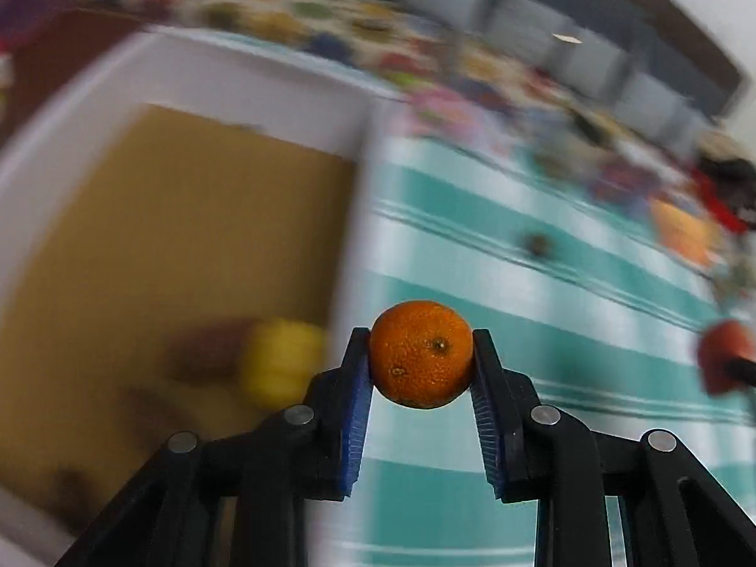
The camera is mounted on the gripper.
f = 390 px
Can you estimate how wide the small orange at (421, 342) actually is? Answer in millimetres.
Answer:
29 millimeters
